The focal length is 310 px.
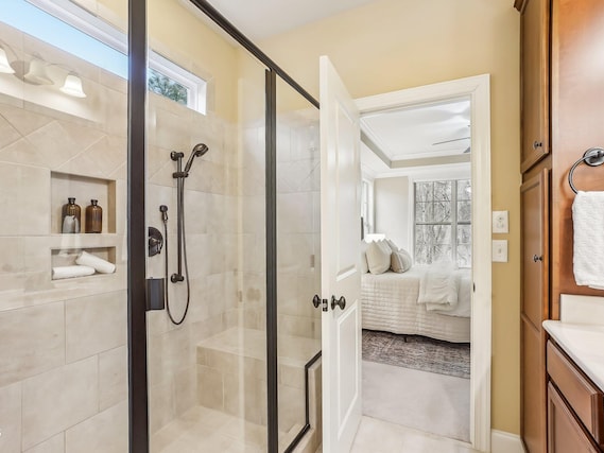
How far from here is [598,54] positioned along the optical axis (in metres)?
1.16

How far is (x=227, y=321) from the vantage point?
6.27 feet

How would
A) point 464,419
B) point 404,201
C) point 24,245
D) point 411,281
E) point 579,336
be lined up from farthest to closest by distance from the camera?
point 404,201
point 411,281
point 464,419
point 24,245
point 579,336

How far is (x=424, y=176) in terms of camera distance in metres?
6.06

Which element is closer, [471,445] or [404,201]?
[471,445]

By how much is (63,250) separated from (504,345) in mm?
2286

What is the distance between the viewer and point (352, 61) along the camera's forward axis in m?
2.10

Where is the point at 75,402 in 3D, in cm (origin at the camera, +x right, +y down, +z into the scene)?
(-102, 79, 140)

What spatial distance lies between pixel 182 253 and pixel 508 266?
5.95 ft

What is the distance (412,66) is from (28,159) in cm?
205

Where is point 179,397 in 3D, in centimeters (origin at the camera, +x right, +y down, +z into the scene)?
(-66, 93, 168)

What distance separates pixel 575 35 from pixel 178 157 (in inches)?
73.5

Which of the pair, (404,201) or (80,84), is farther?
(404,201)

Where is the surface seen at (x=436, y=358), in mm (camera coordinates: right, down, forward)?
(1356, 1322, 3067)

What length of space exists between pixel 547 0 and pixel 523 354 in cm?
166

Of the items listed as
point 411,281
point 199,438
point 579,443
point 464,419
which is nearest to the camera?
point 579,443

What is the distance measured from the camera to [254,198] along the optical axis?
1834 mm

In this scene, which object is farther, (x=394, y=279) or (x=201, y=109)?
(x=394, y=279)

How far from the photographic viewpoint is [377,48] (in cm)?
203

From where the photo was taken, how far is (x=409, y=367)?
285 cm

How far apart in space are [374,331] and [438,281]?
1.03 metres

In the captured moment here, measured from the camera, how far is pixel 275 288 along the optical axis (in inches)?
68.4

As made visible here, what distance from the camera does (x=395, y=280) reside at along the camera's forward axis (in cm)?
375
